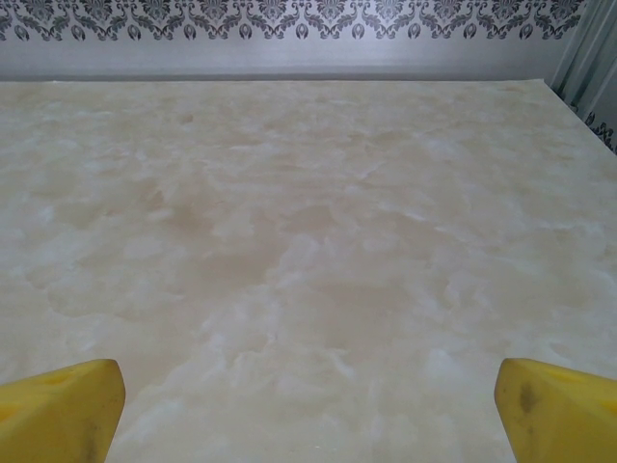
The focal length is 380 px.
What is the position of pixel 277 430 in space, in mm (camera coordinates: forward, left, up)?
(166, 14, -86)

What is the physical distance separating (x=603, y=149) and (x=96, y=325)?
0.404 meters

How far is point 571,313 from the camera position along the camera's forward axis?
0.681 feet

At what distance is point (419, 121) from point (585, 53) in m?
0.212

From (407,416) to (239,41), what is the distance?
390 millimetres

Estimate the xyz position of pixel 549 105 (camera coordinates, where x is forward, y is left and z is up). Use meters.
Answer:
(0.375, -0.240, 0.130)

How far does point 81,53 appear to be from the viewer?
40.9 cm

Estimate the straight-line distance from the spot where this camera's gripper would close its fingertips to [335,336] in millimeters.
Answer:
107

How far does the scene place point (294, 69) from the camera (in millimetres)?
426

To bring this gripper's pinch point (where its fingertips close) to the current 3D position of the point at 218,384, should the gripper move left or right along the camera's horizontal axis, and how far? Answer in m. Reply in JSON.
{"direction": "left", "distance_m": 0.044}

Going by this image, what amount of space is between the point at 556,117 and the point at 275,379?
1.176 ft

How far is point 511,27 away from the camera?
393 millimetres

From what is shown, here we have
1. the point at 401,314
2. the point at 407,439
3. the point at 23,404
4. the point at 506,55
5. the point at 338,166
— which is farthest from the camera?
the point at 506,55

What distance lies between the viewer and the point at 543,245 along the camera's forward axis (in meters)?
0.243

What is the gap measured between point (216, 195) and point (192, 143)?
0.252ft

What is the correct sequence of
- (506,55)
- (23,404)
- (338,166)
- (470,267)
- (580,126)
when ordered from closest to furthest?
(23,404) < (470,267) < (338,166) < (580,126) < (506,55)

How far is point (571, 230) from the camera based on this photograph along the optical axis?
0.253m

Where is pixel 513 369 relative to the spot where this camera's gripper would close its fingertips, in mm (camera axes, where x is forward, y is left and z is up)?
(-6, -47, 4)

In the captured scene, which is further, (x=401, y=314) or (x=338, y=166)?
(x=338, y=166)

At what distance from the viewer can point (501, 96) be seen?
15.21 inches

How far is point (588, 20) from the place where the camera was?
384mm

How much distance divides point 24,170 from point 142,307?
7.30 inches

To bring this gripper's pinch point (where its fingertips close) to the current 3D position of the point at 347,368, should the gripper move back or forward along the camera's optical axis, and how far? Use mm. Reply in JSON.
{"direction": "forward", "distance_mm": 93}

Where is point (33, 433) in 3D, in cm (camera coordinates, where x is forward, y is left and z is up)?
(6.5, 4.7, -3.4)

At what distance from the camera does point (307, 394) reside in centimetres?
17.7

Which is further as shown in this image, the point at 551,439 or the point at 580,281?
the point at 580,281

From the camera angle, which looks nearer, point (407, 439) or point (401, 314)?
point (407, 439)
